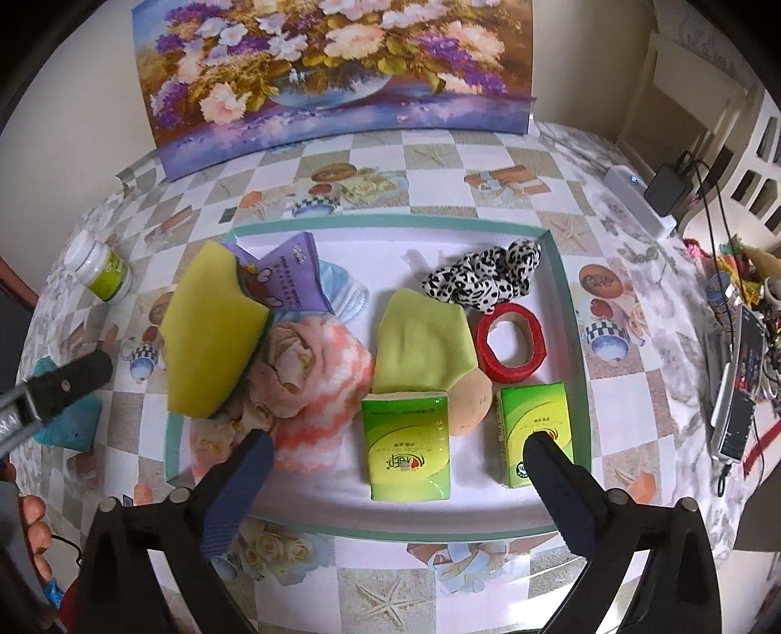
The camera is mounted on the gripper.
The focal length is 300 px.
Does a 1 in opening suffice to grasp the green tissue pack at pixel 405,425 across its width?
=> Nope.
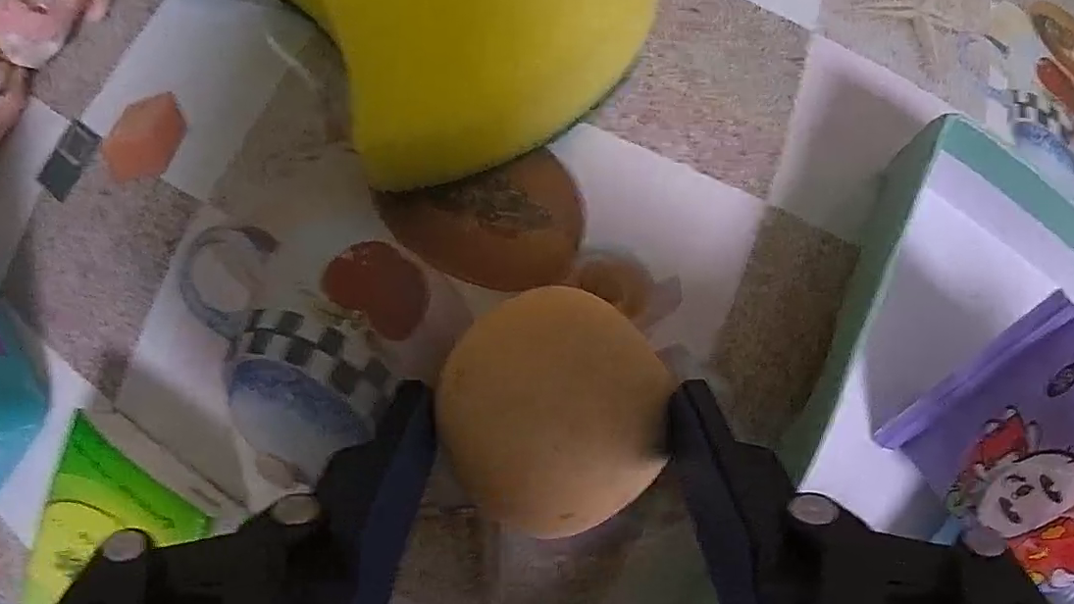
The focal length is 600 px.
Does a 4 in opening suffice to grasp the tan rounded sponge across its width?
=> Yep.
